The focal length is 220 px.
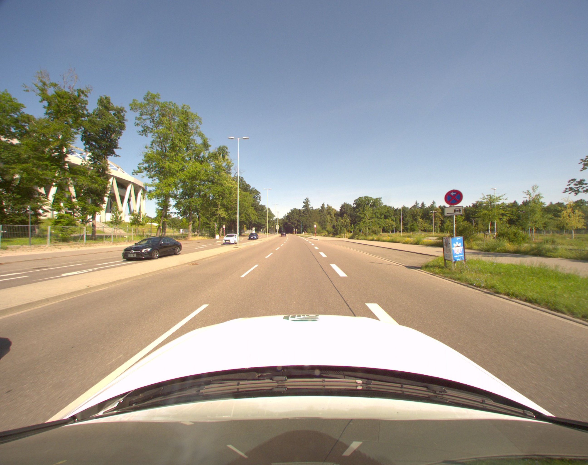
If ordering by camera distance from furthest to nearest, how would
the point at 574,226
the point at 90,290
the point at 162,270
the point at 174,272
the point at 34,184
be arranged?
the point at 574,226 > the point at 34,184 > the point at 162,270 > the point at 174,272 > the point at 90,290

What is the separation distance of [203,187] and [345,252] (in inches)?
1449

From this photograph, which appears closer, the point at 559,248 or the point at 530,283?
the point at 530,283

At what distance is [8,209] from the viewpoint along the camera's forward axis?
95.0 feet

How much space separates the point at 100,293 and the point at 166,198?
102 ft

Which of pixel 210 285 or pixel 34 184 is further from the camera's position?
pixel 34 184

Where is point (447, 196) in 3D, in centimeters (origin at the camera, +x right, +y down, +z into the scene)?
(572, -129, 842)

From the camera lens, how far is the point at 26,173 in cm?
2500

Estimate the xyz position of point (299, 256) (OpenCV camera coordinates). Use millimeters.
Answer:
(82, 1512, 13150)

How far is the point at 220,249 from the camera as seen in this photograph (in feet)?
60.1

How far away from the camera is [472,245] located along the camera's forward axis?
644 inches

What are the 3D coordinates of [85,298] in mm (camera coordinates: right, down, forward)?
(-5029, 1577, 5197)

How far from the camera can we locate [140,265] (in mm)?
10003

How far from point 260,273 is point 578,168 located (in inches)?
629

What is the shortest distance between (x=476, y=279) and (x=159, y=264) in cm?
1223

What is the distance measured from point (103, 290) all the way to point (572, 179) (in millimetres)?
19663

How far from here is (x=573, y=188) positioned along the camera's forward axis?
10601 mm

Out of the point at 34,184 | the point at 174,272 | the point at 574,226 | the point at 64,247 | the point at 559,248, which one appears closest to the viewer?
the point at 174,272

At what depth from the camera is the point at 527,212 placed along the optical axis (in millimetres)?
30612

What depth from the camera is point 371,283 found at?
20.5 feet

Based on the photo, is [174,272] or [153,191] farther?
[153,191]

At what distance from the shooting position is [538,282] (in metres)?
5.58

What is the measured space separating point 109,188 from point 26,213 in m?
9.73
